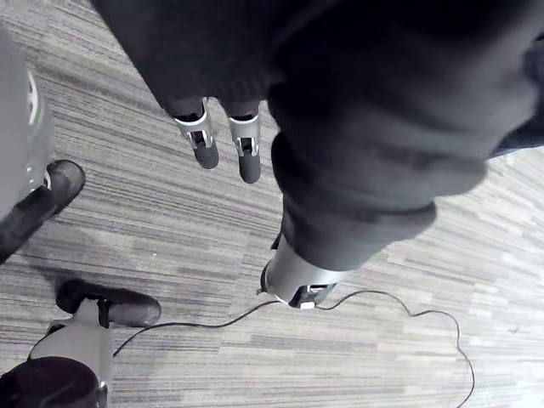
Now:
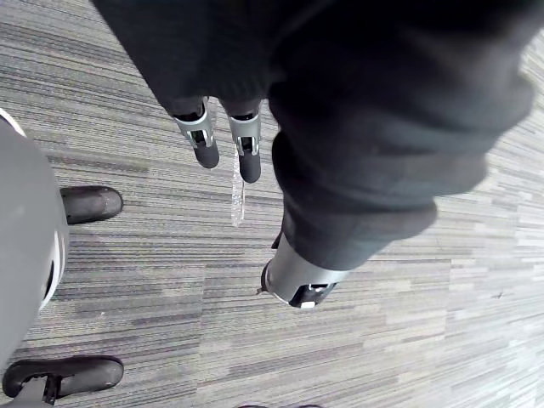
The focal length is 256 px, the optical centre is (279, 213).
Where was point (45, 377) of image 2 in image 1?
[96, 301]
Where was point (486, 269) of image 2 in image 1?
[506, 301]
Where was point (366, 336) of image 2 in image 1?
[381, 338]
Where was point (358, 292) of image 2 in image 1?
[380, 293]
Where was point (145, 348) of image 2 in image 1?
[184, 296]
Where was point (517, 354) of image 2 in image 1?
[522, 396]
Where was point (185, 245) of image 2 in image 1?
[236, 209]
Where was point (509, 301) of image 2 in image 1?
[524, 339]
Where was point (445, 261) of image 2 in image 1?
[469, 283]
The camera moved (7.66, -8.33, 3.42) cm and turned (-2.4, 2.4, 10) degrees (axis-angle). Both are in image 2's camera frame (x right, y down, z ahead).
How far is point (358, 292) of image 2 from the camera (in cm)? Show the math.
Same point in image 1: (380, 293)
Lens distortion: small
Without the rotation = (380, 293) rotated by (2.4, -2.4, -10) degrees = (378, 263)
Shift in y = 263 − 292 = -29 px
Pixels from centre = 263 − 213 = 50 px
Depth = (focal length × move down − pixels from centre × move ahead) / shift = (256 × (-8.33) − 50 × 3.42) / (-29) = (-2132.48 − 171) / (-29) = -2303.48 / (-29) = 79.4 cm
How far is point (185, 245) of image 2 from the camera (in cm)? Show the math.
Same point in image 1: (236, 209)
Lens distortion: small
Without the rotation = (236, 209) rotated by (2.4, -2.4, -10) degrees = (224, 207)
Shift in x = 224 − 185 = 39 px
Pixels from centre = 224 − 279 = -55 px
Depth = (focal length × move right − pixels from centre × move ahead) / shift = (256 × 7.66 − (-55) × 3.42) / 39 = (1960.96 − (-188.1)) / 39 = 2149.06 / 39 = 55.1 cm
